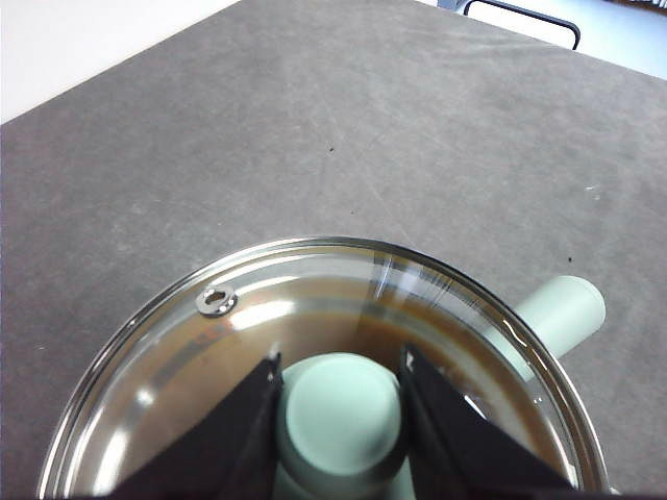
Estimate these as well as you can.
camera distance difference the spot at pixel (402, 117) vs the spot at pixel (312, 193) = 84 millimetres
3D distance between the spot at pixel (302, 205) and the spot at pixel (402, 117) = 175 millimetres
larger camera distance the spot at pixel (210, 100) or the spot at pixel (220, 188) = the spot at pixel (210, 100)
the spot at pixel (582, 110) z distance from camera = 545 millimetres
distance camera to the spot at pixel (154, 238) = 390 millimetres
